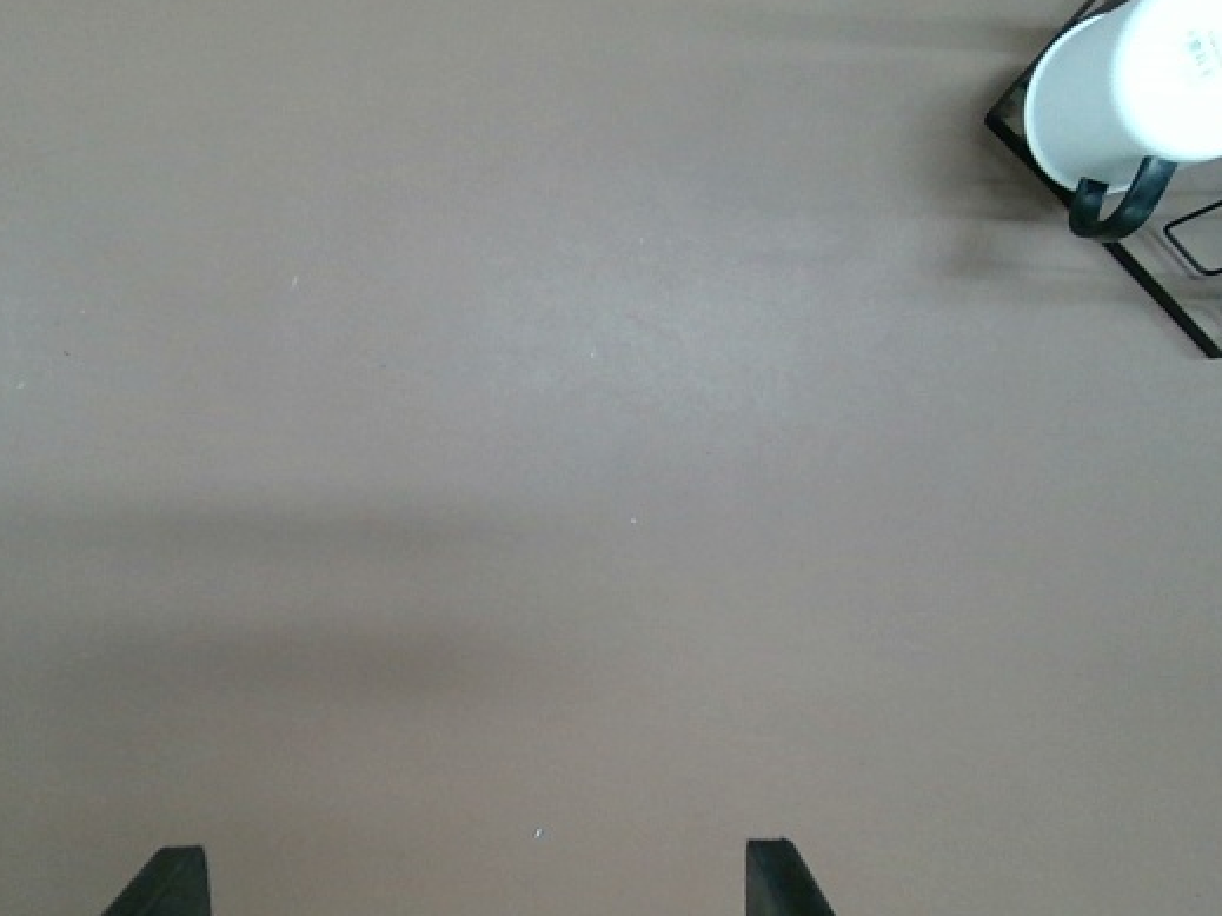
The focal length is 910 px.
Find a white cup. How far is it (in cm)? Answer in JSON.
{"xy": [1166, 78], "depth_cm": 42.4}
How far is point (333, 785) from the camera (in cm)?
62.2
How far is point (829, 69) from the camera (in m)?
0.563
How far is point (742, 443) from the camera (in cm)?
59.6
